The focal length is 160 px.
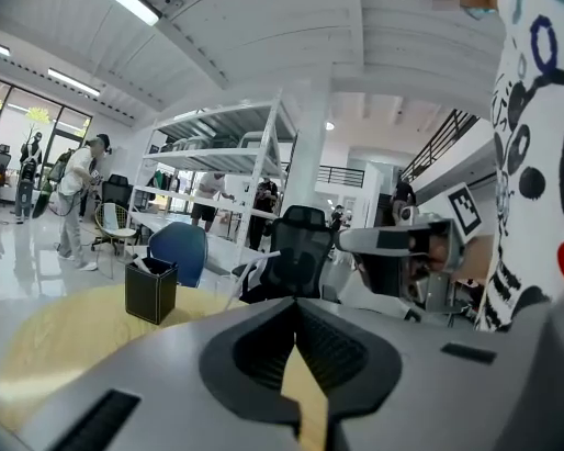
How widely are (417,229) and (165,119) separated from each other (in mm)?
4494

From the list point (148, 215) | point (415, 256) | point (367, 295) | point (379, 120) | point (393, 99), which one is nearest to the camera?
point (415, 256)

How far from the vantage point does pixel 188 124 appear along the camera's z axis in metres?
1.641

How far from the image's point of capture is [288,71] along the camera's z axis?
1.643 meters

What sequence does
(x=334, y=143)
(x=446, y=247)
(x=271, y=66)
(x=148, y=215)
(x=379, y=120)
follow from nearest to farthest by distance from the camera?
1. (x=446, y=247)
2. (x=271, y=66)
3. (x=148, y=215)
4. (x=379, y=120)
5. (x=334, y=143)

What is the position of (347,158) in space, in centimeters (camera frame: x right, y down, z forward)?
(294.6, -303.9, 683.2)

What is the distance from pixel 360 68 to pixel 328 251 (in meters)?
1.944

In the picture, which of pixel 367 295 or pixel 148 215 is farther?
pixel 148 215

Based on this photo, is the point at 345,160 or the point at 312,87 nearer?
the point at 312,87

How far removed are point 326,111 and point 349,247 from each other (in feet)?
5.962

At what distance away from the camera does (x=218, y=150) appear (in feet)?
4.075

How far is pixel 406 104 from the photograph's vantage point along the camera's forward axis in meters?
4.121

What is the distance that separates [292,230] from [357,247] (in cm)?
116.8

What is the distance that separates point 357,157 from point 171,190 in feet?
24.117

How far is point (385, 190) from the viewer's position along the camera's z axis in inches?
257.11

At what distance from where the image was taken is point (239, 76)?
1.896m

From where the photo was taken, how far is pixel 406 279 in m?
0.182

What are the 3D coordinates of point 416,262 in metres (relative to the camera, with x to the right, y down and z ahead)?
(0.170, 0.050, 0.172)

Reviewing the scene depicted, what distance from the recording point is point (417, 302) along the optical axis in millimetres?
158

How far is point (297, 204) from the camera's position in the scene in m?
1.455

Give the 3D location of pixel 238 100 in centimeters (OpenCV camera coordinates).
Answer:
(-67.8, -187.4, 209.3)

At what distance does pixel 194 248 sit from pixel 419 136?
8825 millimetres

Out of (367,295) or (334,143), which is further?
(334,143)
